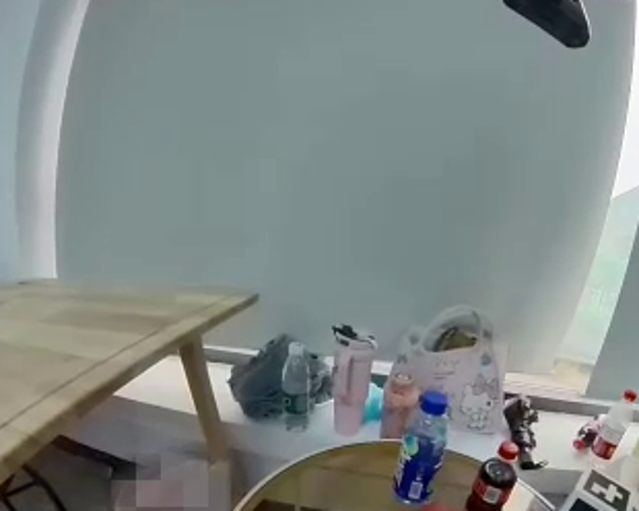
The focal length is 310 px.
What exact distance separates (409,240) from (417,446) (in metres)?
0.53

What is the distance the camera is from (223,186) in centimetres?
89.5

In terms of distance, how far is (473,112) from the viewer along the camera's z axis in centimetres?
72.0

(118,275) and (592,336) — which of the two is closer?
(592,336)

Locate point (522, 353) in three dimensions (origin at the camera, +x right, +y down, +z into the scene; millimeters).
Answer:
(590, 257, 755)

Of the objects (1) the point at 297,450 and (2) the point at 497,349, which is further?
(2) the point at 497,349

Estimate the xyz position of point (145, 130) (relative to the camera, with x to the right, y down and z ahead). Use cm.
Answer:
(-51.9, -39.3, 93.9)

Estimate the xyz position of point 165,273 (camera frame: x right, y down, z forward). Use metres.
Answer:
(-0.477, 0.035, 0.971)

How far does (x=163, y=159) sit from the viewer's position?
3.057 ft

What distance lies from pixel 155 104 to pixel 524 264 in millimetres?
1128

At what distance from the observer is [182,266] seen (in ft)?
3.13

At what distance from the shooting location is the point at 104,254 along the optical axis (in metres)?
1.02

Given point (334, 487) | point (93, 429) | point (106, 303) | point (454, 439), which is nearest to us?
point (334, 487)

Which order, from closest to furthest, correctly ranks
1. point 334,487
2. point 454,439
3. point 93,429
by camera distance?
point 334,487 → point 454,439 → point 93,429

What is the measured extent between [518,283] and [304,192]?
1.997ft

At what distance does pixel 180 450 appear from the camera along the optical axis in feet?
2.22

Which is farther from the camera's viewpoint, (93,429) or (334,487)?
(93,429)

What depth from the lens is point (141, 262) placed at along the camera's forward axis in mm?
989

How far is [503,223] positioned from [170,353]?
766mm

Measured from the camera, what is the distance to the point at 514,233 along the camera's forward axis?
2.355 ft

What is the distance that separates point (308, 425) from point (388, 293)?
402 mm

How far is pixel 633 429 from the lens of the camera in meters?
0.59

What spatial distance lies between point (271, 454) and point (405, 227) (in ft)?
2.16
